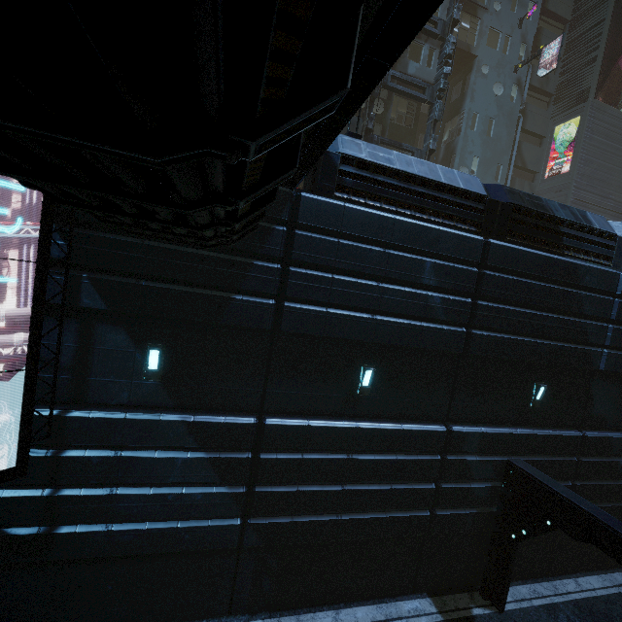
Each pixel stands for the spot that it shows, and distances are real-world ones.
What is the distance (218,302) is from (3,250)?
436 centimetres

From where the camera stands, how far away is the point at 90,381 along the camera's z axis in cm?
727

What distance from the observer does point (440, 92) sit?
19734 mm

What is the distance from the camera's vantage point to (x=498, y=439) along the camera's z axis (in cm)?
1039

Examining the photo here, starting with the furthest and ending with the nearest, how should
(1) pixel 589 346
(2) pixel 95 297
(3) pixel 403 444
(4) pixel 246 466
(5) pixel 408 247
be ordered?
(1) pixel 589 346 → (3) pixel 403 444 → (5) pixel 408 247 → (4) pixel 246 466 → (2) pixel 95 297

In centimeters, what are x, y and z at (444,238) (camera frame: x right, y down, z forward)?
(389, -211, 905)

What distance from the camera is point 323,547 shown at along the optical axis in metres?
9.35

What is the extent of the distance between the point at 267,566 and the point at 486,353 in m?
9.13

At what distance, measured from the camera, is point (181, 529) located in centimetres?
797

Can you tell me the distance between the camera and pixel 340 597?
9.70 meters

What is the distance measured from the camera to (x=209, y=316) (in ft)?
24.9

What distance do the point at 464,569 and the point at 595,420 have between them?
24.2 feet

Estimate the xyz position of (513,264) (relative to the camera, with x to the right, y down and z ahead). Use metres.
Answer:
(6.38, -1.45, 9.79)

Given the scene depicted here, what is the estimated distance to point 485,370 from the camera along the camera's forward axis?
1021 cm

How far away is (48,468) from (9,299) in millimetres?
3863

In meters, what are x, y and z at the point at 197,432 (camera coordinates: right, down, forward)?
(-2.85, 3.07, 7.82)

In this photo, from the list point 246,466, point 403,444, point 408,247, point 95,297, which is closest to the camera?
point 95,297

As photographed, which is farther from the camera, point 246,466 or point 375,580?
point 375,580

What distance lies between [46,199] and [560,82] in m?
37.1

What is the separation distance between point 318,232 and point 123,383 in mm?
6093

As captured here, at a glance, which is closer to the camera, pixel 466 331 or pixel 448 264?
pixel 448 264

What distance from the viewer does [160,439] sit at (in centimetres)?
761

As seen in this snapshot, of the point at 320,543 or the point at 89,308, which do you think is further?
the point at 320,543
